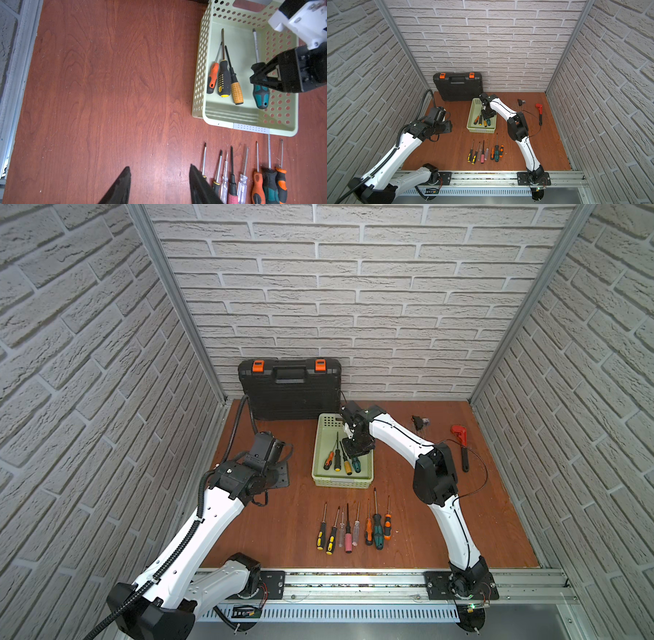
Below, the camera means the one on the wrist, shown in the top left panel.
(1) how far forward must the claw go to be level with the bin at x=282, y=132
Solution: 4.9 inches
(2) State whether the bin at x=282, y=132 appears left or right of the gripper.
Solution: right
